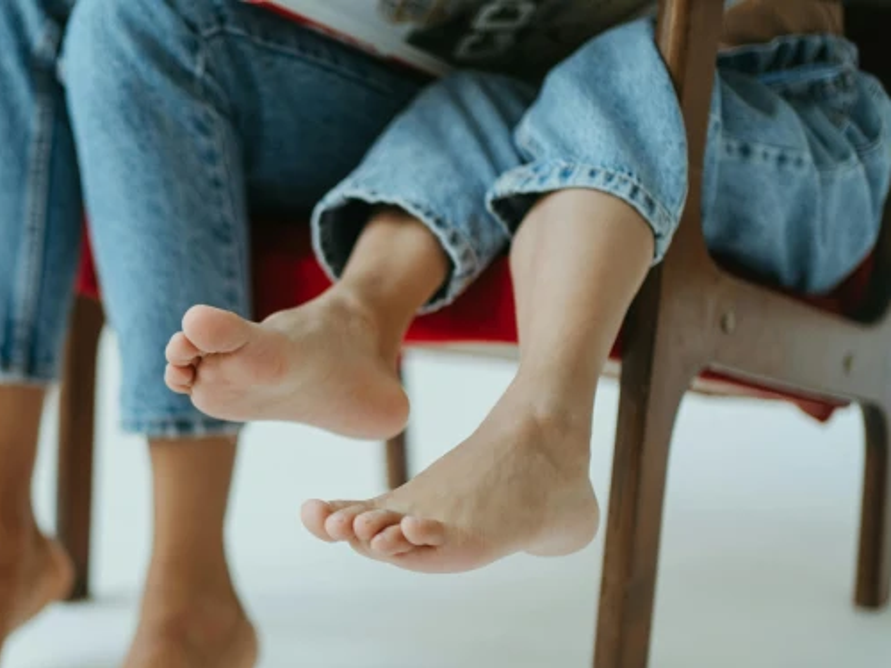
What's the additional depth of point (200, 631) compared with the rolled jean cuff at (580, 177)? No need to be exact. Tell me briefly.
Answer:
About 0.2 m.
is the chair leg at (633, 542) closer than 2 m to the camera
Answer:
Yes
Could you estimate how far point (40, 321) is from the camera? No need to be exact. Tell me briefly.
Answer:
Somewhere near 1.6 m.
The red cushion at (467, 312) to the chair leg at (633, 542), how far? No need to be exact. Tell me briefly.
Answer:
Around 0.2 m.
